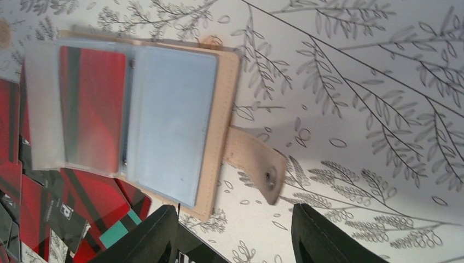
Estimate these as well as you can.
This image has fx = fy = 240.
The vertical component of the red card at pixel x=9, y=87's offset from the gripper axis, in the wrist image, is 1.1cm up.
The side offset from the fingertips to the red card at pixel x=9, y=87 works out to 23.8cm to the left.
The TCP must translate sideways to align with the black card at pixel x=67, y=222, by 16.4cm to the left.
In the gripper's frame, the black card at pixel x=67, y=222 sits relative to its pointing line, up or down, at 10.1cm down.
